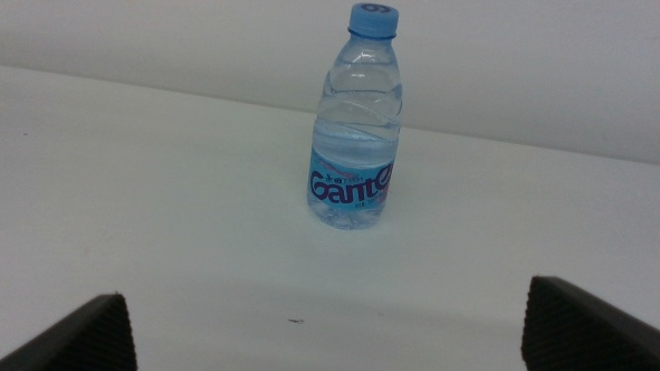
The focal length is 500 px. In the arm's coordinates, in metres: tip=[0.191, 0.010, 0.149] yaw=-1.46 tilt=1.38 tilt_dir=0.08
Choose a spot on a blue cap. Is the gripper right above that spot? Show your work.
Blue cap: at (373, 17)
Where the gripper would land: below the picture
Gap right in the picture ≈ 0.030 m
Gap up in the picture ≈ 0.231 m
Picture right, in the arm's axes = (cos(yaw), sin(yaw)) = (cos(-1.46), sin(-1.46)) = (0.111, -0.994)
Picture up, in the arm's axes = (-sin(yaw), cos(yaw)) = (0.994, 0.111)
Move = gap right * picture right + gap up * picture up = 0.030 * (0.111, -0.994) + 0.231 * (0.994, 0.111) = (0.233, -0.004) m
Target = tip + move = (0.191, 0.010) + (0.233, -0.004) = (0.424, 0.006) m
Distance to move = sqrt(0.233^2 + (-0.004)^2) = 0.233 m
Lined up (within 0.02 m)? 0.233 >= 0.02, so no
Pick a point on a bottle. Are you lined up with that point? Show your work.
Bottle: at (356, 129)
Where the gripper would land: below the picture
Gap right in the picture ≈ 0.032 m
Gap up in the picture ≈ 0.234 m
Picture right, in the arm's axes = (cos(yaw), sin(yaw)) = (cos(-1.46), sin(-1.46)) = (0.111, -0.994)
Picture up, in the arm's axes = (-sin(yaw), cos(yaw)) = (0.994, 0.111)
Move = gap right * picture right + gap up * picture up = 0.032 * (0.111, -0.994) + 0.234 * (0.994, 0.111) = (0.236, -0.006) m
Target = tip + move = (0.191, 0.010) + (0.236, -0.006) = (0.427, 0.004) m
Distance to move = sqrt(0.236^2 + (-0.006)^2) = 0.236 m
Lined up (within 0.02 m)? 0.236 >= 0.02, so no
